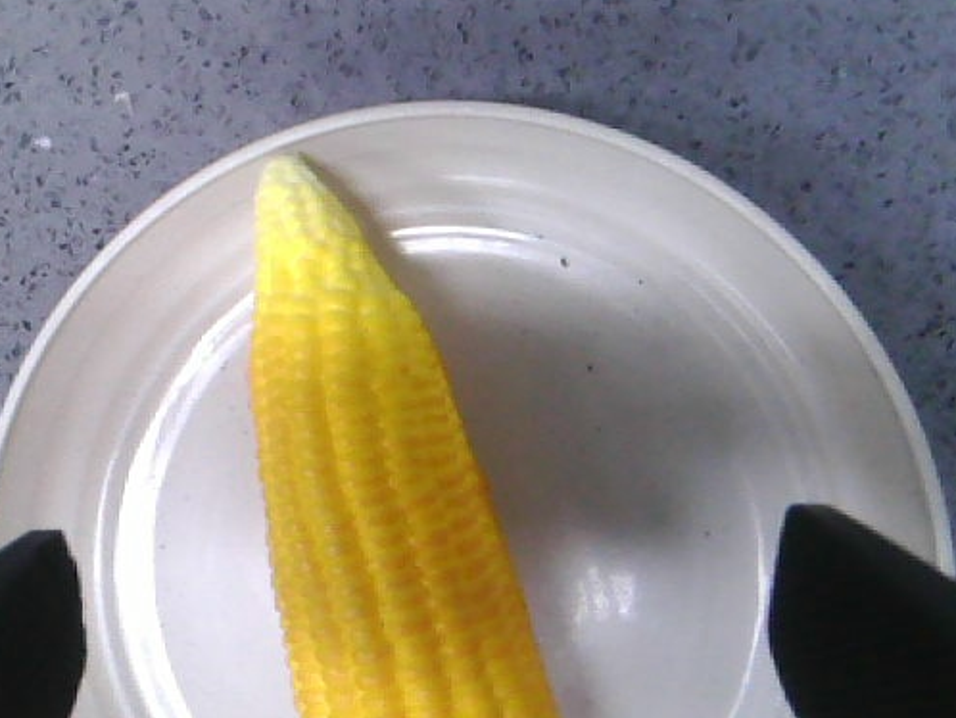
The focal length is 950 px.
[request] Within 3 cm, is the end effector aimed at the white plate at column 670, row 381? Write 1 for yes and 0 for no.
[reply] 0
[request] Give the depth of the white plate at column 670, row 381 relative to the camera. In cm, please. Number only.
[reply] 20.7
